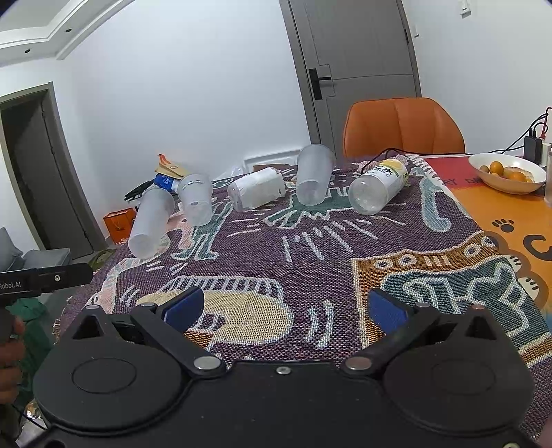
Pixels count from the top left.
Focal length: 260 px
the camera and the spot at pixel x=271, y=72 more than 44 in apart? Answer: yes
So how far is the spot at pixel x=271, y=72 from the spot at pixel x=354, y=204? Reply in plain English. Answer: The distance separating the spot at pixel x=271, y=72 and the spot at pixel x=354, y=204 is roughly 62.6 in.
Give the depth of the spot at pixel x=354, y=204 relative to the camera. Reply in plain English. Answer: Measured from the camera, the spot at pixel x=354, y=204 is 15.0 in away.
